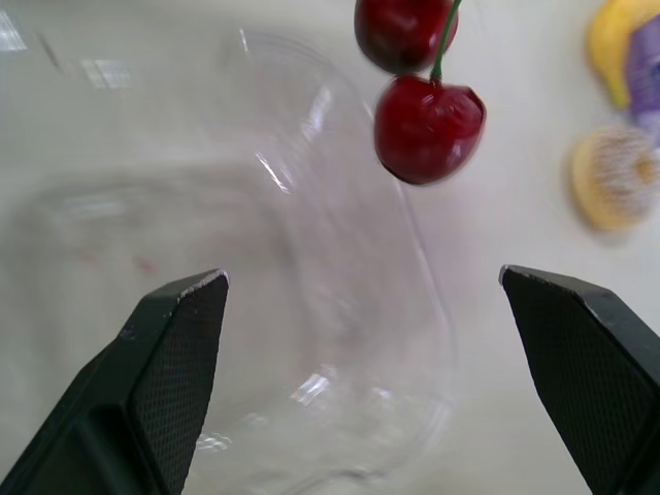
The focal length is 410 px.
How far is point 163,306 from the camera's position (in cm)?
7.1

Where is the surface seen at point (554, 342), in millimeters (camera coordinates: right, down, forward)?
(44, 19, 79)

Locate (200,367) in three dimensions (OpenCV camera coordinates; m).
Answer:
(-0.026, 0.023, 0.079)

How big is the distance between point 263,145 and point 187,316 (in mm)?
145

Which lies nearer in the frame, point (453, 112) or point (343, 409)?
point (453, 112)

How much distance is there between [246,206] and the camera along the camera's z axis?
0.637ft

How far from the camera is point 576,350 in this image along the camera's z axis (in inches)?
2.83

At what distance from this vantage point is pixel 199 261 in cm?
17.9

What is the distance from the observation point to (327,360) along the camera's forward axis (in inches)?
7.64

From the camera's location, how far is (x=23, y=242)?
15.1cm

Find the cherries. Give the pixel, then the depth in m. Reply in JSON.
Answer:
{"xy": [429, 125], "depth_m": 0.099}

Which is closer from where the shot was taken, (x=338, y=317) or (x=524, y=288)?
(x=524, y=288)

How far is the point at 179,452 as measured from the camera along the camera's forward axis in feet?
0.224

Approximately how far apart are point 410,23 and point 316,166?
11.3 cm

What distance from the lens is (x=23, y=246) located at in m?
0.151

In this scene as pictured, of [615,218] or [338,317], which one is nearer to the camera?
[338,317]

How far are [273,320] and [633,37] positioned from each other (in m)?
0.427

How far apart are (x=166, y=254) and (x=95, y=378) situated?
122 millimetres
